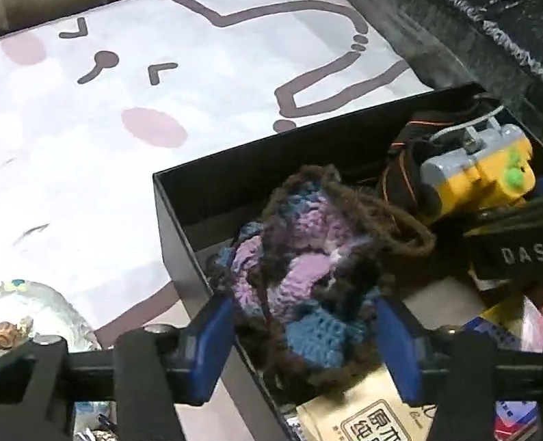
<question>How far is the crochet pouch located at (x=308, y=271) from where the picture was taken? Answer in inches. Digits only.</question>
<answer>8</answer>
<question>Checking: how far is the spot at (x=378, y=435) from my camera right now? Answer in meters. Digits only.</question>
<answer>0.19</answer>
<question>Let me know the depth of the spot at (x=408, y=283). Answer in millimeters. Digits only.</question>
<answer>261</answer>
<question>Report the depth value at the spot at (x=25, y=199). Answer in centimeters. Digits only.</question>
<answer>27</answer>
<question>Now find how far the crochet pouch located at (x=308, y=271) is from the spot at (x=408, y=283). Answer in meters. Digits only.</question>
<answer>0.09</answer>
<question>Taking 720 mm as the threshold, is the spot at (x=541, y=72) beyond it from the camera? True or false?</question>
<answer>false</answer>
